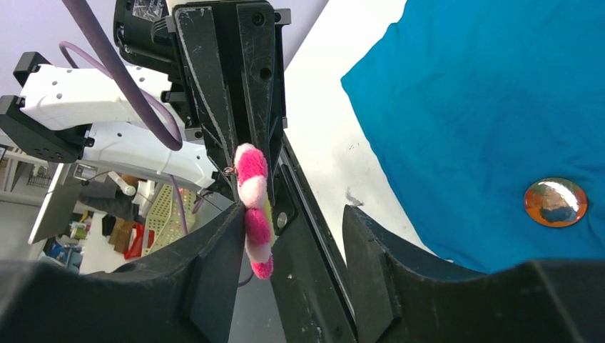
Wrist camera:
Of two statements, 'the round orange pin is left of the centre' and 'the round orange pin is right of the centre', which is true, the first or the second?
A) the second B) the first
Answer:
A
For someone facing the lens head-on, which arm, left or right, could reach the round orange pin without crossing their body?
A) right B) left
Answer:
B
